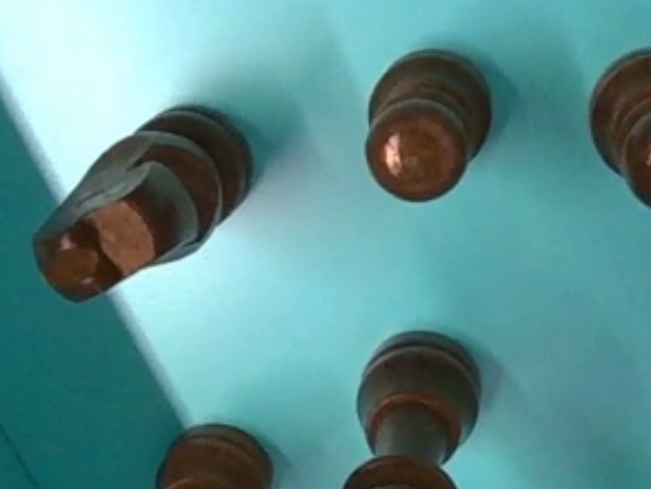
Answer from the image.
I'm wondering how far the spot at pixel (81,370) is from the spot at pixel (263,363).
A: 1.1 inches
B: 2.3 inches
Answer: A
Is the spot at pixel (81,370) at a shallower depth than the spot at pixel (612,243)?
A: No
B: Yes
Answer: A
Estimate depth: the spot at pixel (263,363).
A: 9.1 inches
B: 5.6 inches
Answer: B
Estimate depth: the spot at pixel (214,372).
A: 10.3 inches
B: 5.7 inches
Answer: B
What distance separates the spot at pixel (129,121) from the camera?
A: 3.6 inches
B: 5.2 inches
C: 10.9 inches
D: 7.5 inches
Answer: B
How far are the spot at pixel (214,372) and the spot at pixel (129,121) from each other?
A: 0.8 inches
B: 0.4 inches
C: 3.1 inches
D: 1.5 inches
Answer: D
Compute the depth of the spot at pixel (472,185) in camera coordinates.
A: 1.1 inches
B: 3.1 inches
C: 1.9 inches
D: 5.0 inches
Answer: D
